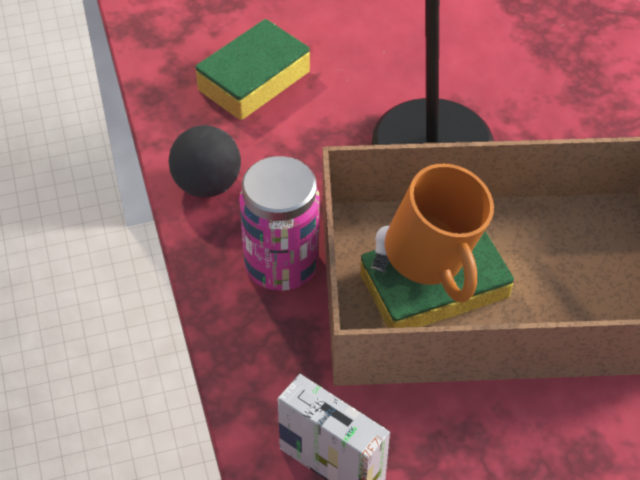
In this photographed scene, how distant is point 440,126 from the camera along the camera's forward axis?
3.795 ft

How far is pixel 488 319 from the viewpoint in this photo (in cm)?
103.5

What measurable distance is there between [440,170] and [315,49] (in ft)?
1.07

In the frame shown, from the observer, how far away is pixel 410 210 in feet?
3.11

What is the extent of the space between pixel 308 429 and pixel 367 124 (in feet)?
1.26

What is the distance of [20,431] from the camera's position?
165.0 centimetres

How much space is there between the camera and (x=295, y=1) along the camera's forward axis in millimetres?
1297

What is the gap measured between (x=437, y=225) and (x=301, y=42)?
0.28 m

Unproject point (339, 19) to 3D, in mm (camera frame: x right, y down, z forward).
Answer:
(21, -235, 1279)

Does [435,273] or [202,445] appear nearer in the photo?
[435,273]

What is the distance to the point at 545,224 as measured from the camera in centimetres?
110.1

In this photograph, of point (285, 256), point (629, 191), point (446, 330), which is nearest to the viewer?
point (446, 330)

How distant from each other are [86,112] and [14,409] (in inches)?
22.71

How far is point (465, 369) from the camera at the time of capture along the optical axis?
0.99 meters

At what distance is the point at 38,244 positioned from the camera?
185.3 centimetres

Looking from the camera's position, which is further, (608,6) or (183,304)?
(608,6)

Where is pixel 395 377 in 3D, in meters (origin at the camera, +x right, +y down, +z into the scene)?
(0.062, 0.113, 0.991)
